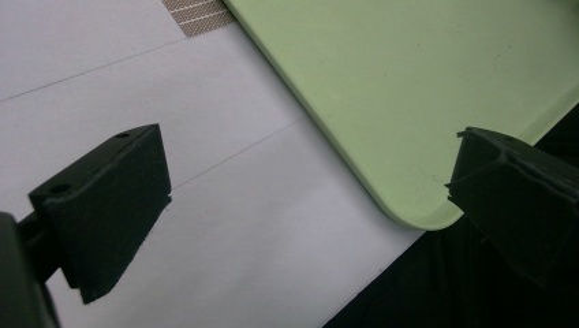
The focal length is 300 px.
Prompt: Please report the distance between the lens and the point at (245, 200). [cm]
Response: 17.2

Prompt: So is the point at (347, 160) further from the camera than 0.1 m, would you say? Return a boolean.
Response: True

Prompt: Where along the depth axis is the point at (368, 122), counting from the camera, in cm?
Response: 20.8

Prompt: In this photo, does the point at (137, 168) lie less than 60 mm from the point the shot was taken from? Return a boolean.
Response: False

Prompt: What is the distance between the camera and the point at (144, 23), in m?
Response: 0.201

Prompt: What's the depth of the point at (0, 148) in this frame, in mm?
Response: 153

